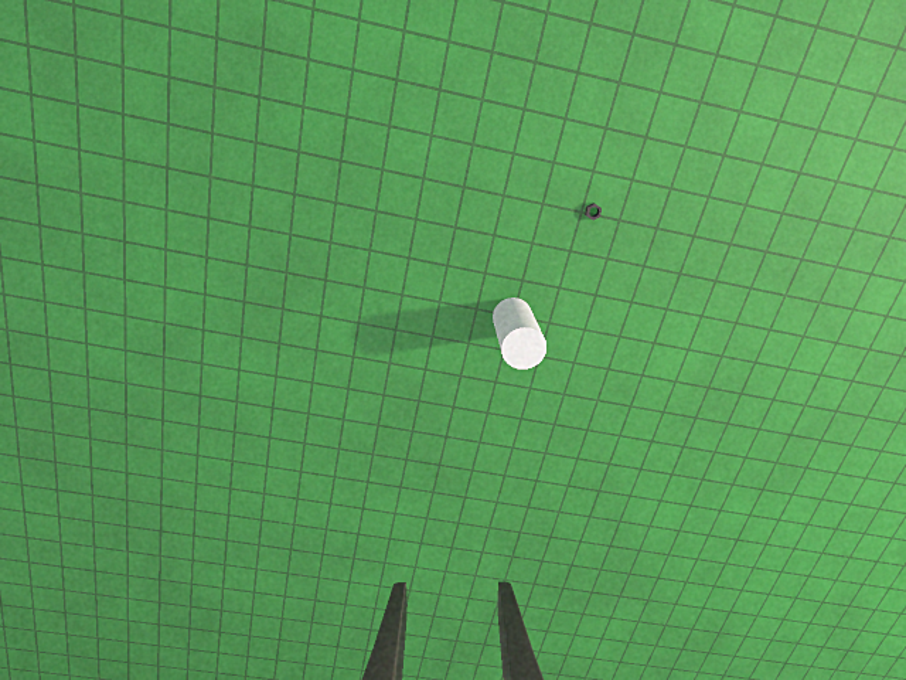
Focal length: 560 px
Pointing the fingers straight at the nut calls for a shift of 97 mm right and 35 mm up.
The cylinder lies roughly 235 mm from the fingertips.
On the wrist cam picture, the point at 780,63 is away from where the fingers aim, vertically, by 128 mm up.
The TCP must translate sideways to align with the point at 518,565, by 59 mm right.
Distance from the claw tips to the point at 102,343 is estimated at 384 mm.
